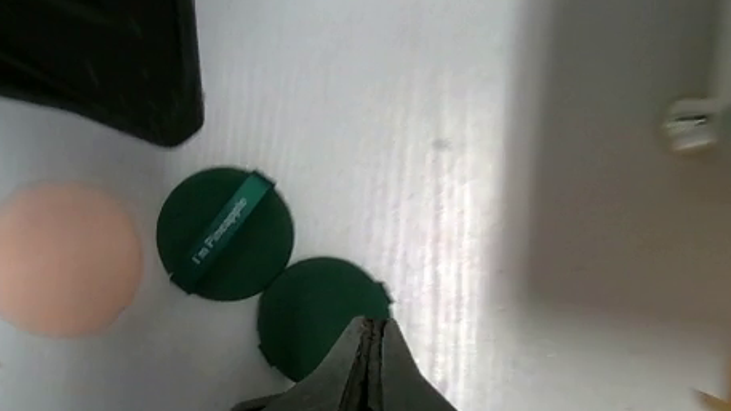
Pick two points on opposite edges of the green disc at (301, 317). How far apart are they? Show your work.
Physical span ≈ 5.1 cm
Edges: (259, 348), (366, 272)
Span in pixels = √((366 - 259)² + (348 - 272)²) = 131 px
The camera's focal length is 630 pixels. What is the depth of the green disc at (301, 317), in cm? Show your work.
Depth = focal length · physical span / span in pixels = 630 · 5.1 / 131 = 24.5 cm
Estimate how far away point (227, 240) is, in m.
0.24
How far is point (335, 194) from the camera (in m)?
0.25
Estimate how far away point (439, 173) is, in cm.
25.7
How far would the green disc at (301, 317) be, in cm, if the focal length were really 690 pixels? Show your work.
Depth = focal length · physical span / span in pixels = 690 · 5.1 / 131 = 26.9 cm
